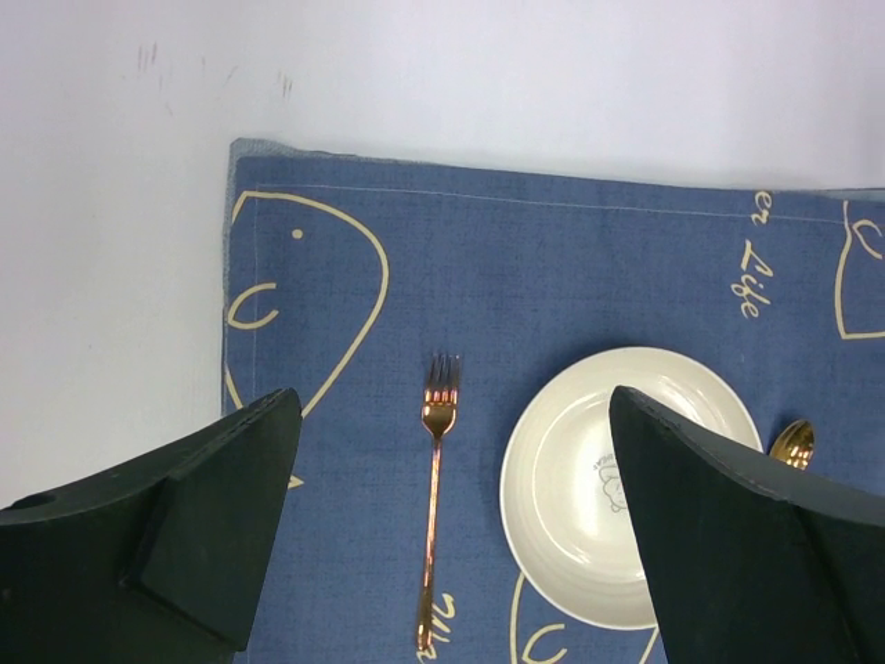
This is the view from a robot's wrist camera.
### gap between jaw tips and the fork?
0.234 m.

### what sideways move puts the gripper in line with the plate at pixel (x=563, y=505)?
0.081 m to the right.

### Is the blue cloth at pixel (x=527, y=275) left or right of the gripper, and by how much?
0.053 m to the right.

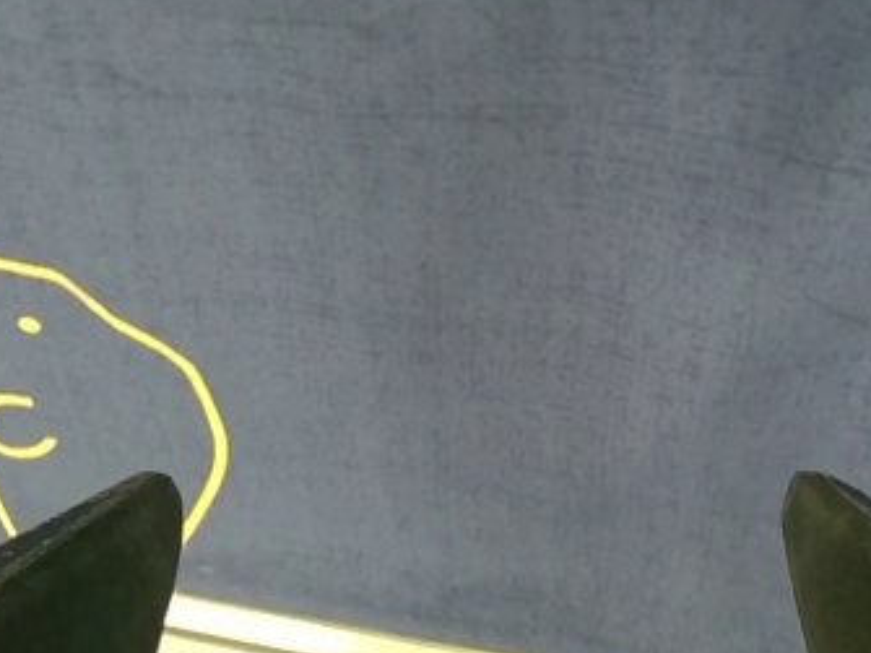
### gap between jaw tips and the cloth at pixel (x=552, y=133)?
0.109 m.

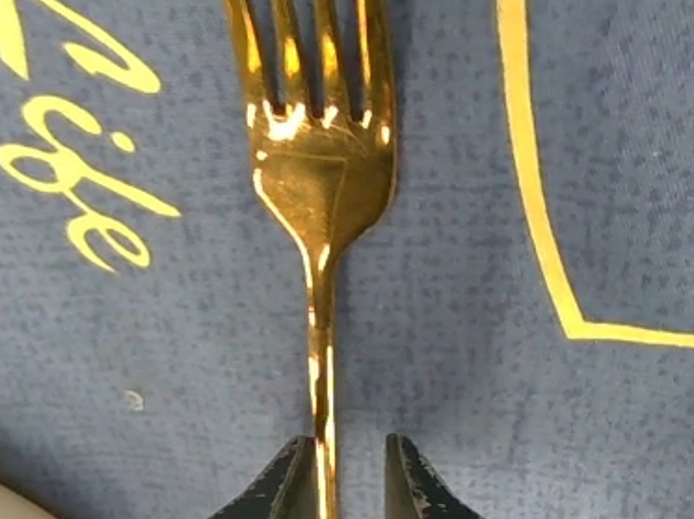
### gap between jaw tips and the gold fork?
0.063 m.

